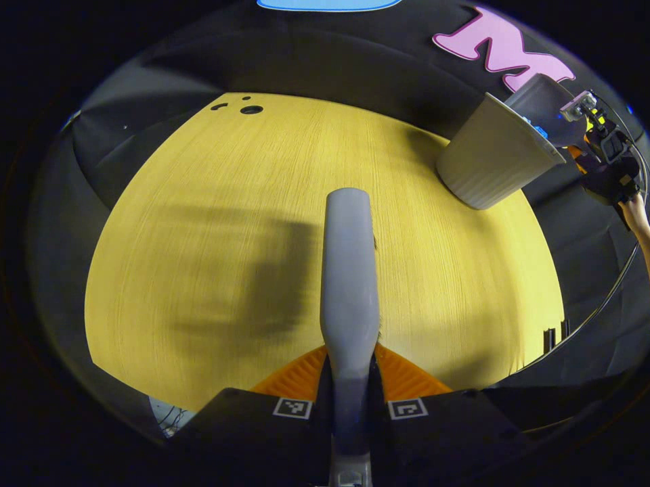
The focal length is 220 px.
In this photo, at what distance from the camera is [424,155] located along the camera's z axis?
1.410 feet

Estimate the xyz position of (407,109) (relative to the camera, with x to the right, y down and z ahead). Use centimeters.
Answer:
(20.4, -41.3, 44.4)

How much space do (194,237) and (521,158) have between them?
0.516 metres

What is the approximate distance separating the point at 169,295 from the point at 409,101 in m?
0.663

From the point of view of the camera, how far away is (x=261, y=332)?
8.26 inches

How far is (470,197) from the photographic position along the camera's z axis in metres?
0.356

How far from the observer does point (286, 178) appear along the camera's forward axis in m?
0.315

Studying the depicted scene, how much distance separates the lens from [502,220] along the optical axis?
0.390m

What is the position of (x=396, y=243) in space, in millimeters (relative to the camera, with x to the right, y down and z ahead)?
(102, 0, 298)

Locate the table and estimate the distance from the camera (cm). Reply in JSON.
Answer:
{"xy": [204, 203], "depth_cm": 27.0}

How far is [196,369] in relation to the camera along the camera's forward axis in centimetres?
17.1

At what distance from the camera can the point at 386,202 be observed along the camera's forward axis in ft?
1.088

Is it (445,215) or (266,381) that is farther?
(445,215)

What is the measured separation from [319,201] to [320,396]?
0.272 m

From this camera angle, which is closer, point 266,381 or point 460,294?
point 266,381

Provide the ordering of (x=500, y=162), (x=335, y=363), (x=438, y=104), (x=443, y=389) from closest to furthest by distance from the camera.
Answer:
(x=443, y=389) < (x=335, y=363) < (x=500, y=162) < (x=438, y=104)

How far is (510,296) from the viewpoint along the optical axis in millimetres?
292

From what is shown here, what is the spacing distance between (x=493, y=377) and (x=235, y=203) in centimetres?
51.8

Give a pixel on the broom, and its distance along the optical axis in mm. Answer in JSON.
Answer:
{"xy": [347, 270], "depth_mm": 128}
